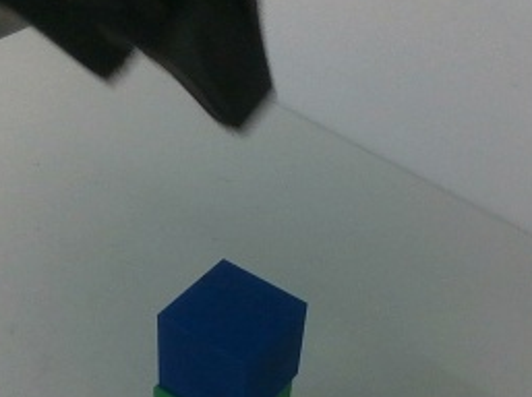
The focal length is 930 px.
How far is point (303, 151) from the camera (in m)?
0.782
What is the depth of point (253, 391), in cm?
43.0
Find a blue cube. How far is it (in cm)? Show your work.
Pixel: (232, 321)
Endpoints: (169, 306), (291, 380)
Size in the image = sqrt((291 - 169)**2 + (380 - 306)**2) = 143 px
True size ~ 7.0 cm
Depth = focal length * true size / size in the image = 930 * 7.0 / 143 = 45.5 cm
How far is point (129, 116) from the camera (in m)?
0.801
